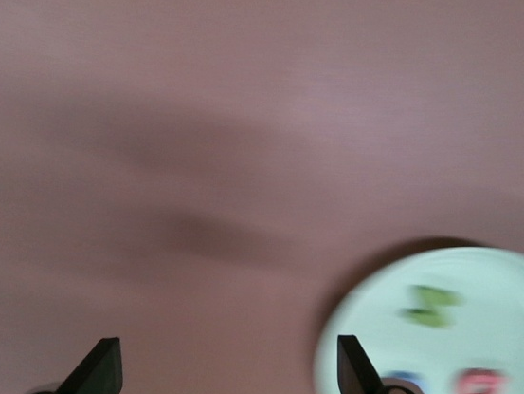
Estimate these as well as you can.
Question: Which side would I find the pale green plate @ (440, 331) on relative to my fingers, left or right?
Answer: right

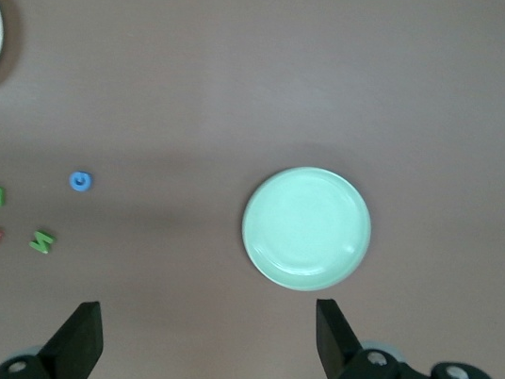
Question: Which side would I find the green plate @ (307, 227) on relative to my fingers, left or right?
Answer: right

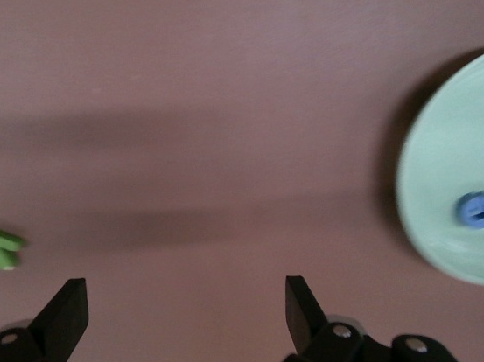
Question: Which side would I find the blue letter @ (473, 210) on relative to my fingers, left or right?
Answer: right

